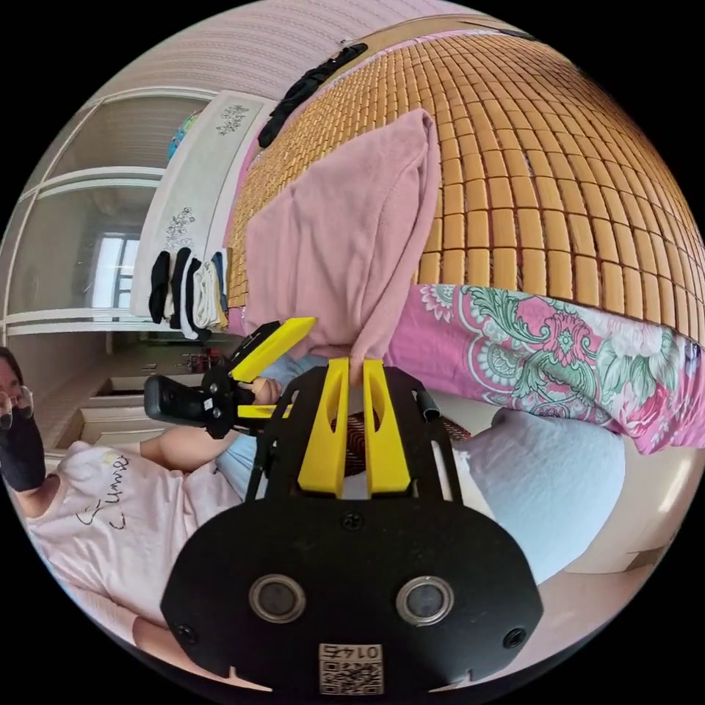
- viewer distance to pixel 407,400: 8.8 centimetres.
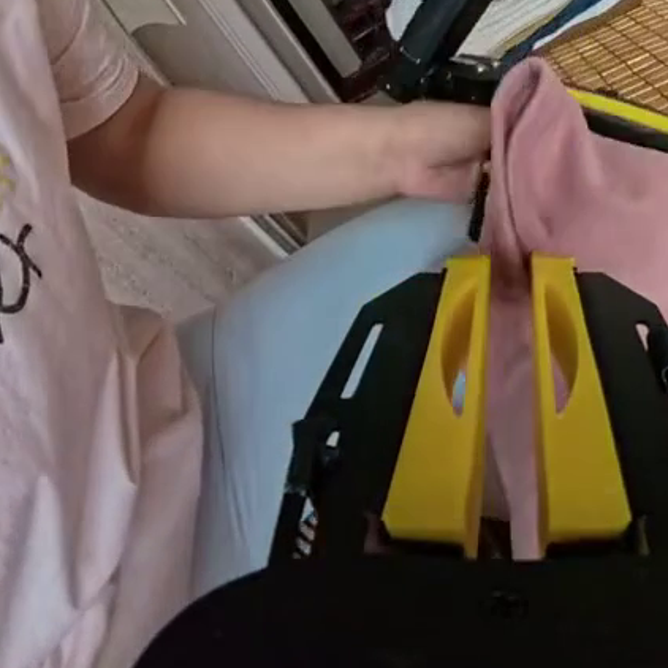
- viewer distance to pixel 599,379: 7.2 centimetres.
